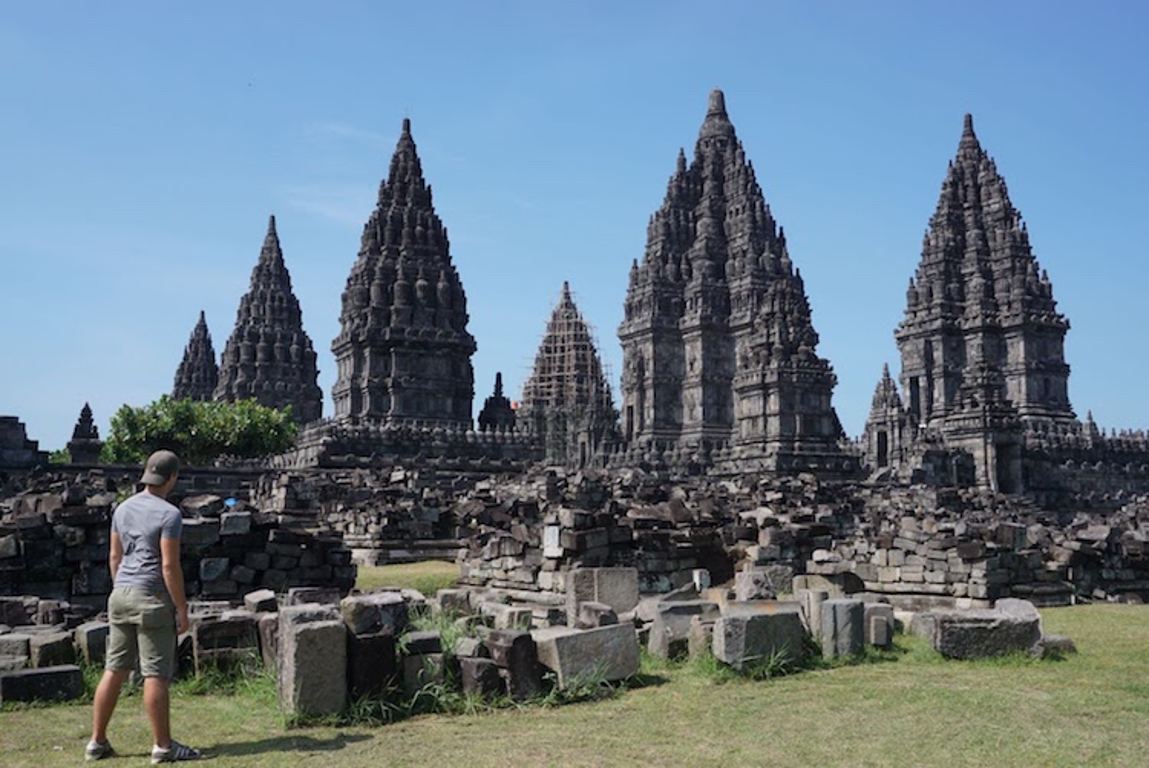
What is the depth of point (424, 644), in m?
7.633
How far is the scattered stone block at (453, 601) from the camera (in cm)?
1075.0
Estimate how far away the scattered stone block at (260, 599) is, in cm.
927.3
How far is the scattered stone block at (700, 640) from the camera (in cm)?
895.3
